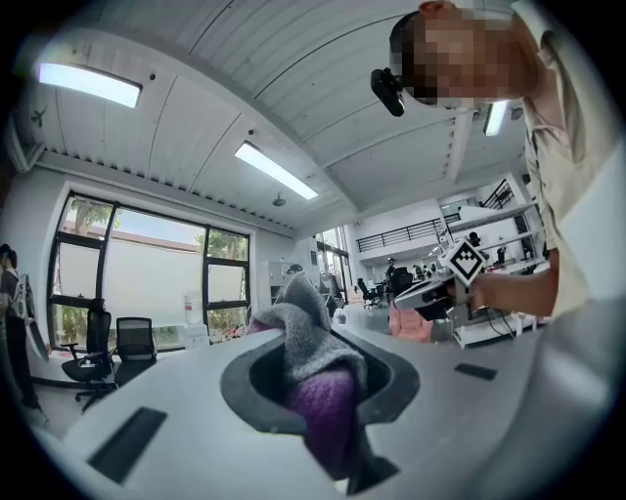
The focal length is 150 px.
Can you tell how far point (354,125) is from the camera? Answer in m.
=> 1.33 m
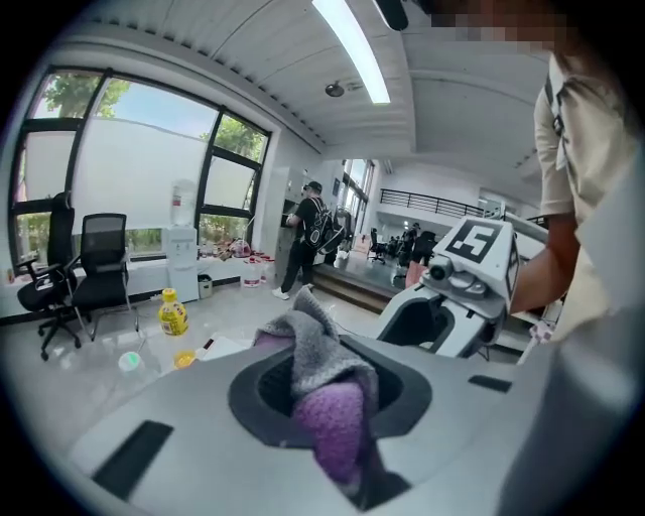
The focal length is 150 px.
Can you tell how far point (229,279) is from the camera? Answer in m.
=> 2.08 m
